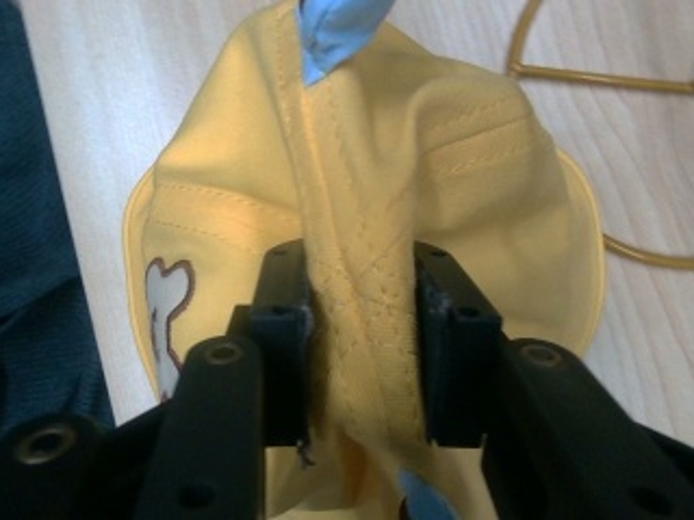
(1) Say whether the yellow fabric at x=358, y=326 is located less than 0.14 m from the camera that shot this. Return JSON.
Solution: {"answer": true}
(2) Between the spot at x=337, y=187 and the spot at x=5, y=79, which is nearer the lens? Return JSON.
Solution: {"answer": "spot at x=337, y=187"}
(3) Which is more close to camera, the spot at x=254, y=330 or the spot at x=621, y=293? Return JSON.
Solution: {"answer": "spot at x=254, y=330"}
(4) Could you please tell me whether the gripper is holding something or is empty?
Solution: The gripper is holding a piece of the yellow fabric item between its jaws.
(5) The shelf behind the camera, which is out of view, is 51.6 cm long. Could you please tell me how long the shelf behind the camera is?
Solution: The shelf behind the camera is 51.6 cm long.
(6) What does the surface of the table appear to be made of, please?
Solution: Light wood or wood-effect laminate
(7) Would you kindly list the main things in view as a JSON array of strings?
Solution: ["yellow fabric item", "black gripper jaws", "light blue fabric pieces", "dark blue fabric", "gold-coloured thin rod or wire object", "light wood-look table"]
